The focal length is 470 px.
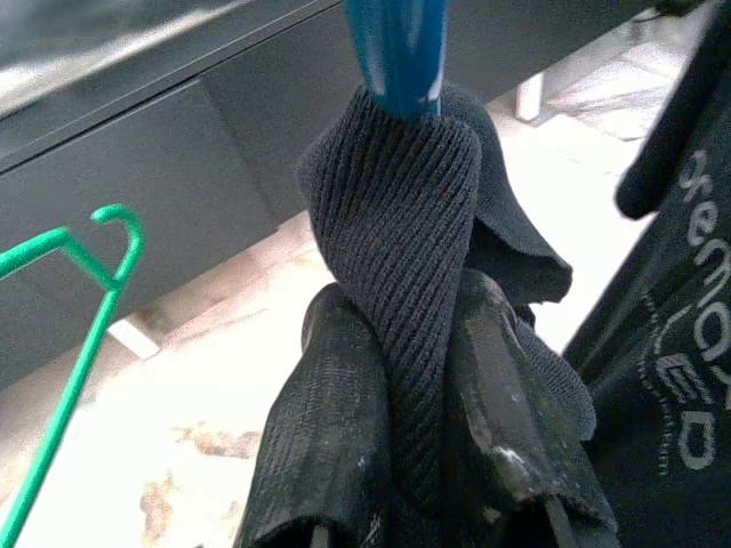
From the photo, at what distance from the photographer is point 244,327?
3.128ft

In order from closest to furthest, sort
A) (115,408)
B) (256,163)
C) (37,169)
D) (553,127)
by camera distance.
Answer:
(37,169) → (256,163) → (115,408) → (553,127)

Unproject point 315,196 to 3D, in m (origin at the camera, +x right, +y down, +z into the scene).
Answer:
(-0.009, -0.012, 0.075)

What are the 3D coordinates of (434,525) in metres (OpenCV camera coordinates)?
(0.010, 0.037, 0.066)

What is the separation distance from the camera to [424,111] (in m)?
0.06

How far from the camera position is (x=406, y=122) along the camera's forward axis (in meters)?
0.07

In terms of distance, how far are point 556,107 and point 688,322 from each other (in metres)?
1.06

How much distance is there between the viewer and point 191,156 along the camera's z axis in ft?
2.16

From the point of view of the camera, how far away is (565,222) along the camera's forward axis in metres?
0.95

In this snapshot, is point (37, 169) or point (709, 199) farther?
point (37, 169)

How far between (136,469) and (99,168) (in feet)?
1.77

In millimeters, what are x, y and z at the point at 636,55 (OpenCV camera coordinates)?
(712, -574, 1216)

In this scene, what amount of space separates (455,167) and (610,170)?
1090 millimetres

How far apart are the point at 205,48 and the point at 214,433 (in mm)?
633

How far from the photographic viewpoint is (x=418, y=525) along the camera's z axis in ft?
0.22

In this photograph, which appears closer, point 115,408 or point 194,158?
point 194,158

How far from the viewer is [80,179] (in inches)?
23.81

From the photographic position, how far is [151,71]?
1.973ft

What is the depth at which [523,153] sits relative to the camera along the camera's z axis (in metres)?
1.08

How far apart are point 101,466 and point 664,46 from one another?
1.64 metres

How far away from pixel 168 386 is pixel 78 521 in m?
0.26

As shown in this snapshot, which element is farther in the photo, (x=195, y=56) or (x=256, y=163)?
(x=256, y=163)

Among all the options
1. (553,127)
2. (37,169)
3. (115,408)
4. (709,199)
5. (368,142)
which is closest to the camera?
(368,142)
